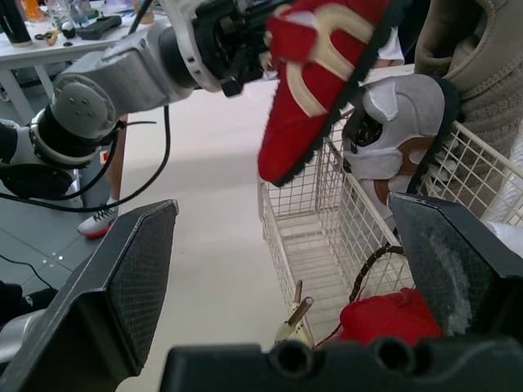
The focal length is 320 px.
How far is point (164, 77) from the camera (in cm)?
24.6
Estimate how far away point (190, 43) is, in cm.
21.7
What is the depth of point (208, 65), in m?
0.228
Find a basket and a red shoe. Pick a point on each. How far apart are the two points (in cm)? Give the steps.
Basket: at (324, 228), depth ≈ 39.4 cm
Red shoe: at (325, 41), depth ≈ 16.3 cm
Difference across the image ≈ 12.7 cm
Depth difference = 39.4 − 16.3 = 23.1 cm
Distance = √(difference across the image² + depth difference²) = √(12.7² + 23.1²) = 26.4 cm
